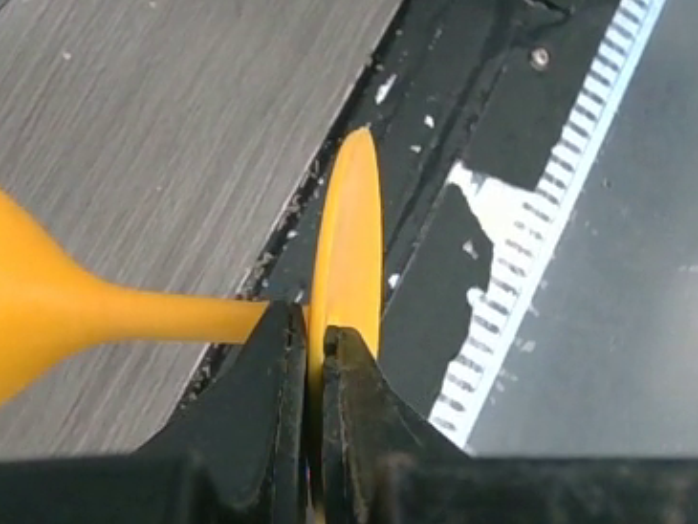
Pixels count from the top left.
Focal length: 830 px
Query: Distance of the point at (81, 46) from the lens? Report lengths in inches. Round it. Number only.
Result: 16
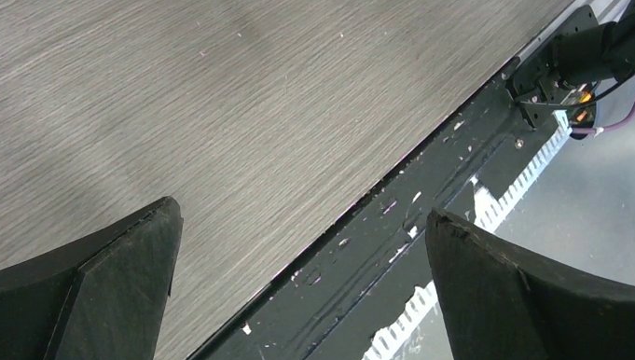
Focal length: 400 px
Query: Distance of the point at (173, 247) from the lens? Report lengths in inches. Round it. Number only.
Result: 6
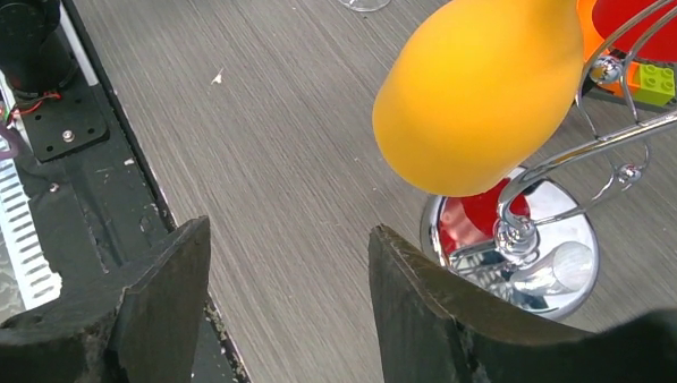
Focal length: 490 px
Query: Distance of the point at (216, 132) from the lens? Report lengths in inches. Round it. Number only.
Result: 18
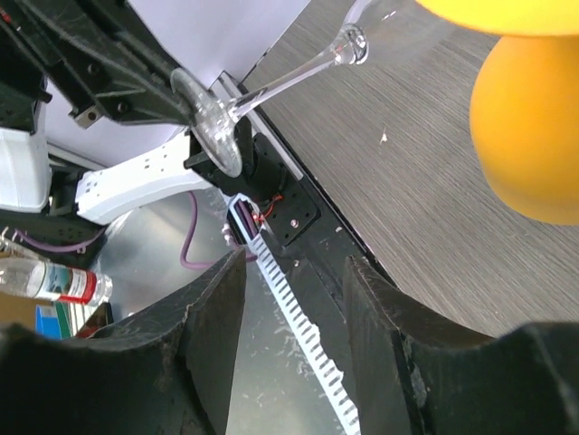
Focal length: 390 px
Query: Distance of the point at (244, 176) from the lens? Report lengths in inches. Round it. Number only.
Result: 19
